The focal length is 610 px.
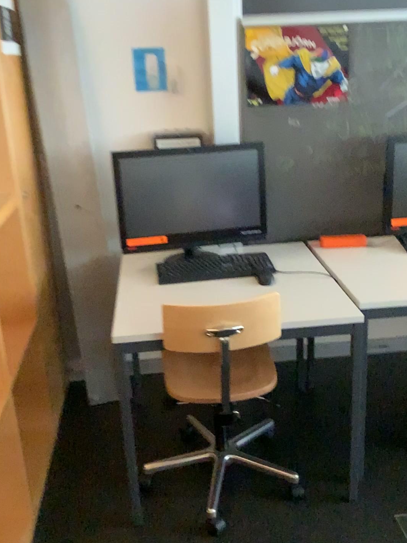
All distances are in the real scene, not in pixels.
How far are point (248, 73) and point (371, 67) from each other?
20.1 inches

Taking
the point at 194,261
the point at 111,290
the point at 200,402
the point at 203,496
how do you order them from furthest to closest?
1. the point at 111,290
2. the point at 194,261
3. the point at 203,496
4. the point at 200,402

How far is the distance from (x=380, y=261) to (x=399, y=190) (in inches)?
12.5

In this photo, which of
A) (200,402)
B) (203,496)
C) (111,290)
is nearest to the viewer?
(200,402)

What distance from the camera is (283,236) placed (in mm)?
2663

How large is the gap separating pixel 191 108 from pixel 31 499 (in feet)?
5.68

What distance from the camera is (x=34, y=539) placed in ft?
6.86

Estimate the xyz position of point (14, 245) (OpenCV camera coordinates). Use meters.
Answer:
(-0.72, -0.10, 2.32)

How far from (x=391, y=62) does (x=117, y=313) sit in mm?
1528

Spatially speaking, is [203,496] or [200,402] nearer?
[200,402]

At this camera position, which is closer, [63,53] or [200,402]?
[200,402]

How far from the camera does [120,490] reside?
2302mm

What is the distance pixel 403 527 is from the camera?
80.8 inches

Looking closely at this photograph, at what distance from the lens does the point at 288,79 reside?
2.46 metres

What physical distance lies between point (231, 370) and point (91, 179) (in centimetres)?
109

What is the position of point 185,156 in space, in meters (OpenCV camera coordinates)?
(-0.07, -0.44, 2.31)

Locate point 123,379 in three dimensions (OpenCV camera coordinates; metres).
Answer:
(-0.30, 0.41, 2.30)

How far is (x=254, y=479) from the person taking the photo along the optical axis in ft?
7.45

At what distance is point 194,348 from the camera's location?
1.88 m

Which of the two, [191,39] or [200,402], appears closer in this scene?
[200,402]

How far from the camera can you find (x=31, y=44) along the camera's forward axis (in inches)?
97.7

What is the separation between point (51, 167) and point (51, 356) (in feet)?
2.69

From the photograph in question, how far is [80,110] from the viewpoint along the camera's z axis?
2.59 m
